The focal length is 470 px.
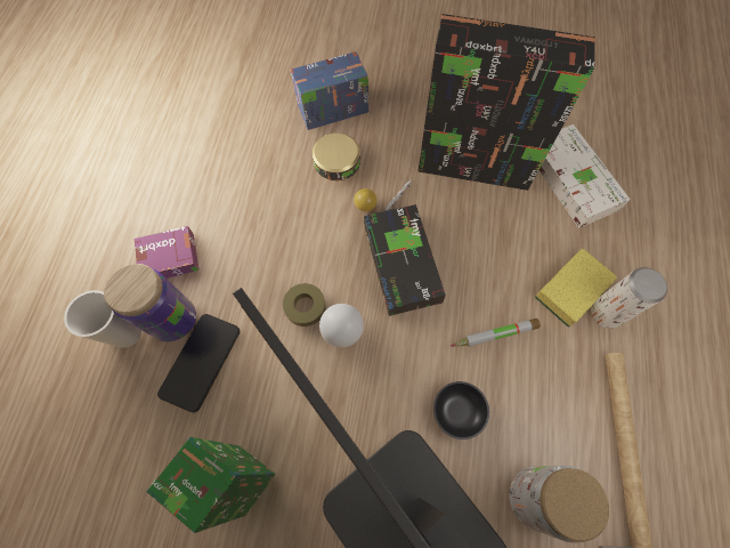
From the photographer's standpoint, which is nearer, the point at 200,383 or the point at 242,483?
the point at 242,483

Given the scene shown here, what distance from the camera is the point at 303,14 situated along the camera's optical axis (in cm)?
102.5

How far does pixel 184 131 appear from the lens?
910mm

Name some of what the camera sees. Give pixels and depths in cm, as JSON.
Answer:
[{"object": "box", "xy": [331, 90], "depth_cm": 83.7}, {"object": "bowl", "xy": [461, 410], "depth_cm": 69.9}]

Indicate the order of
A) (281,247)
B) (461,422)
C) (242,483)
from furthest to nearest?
(281,247), (461,422), (242,483)

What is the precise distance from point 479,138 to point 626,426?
0.483 meters

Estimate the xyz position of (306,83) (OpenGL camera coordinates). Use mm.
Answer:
(-101, 330, -829)

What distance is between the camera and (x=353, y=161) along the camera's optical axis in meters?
0.836

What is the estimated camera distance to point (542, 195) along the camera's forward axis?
842 mm

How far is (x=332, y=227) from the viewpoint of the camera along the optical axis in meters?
0.826

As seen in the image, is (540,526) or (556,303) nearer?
(540,526)

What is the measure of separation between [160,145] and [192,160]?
0.234ft

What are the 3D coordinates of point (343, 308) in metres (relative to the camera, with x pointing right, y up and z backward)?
(-0.031, -0.051, -0.704)

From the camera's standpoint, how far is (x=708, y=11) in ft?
3.326

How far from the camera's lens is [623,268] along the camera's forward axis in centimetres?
78.5

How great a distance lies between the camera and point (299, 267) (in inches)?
31.42

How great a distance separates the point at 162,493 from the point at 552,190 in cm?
75.1

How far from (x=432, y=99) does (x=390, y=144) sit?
20.3cm
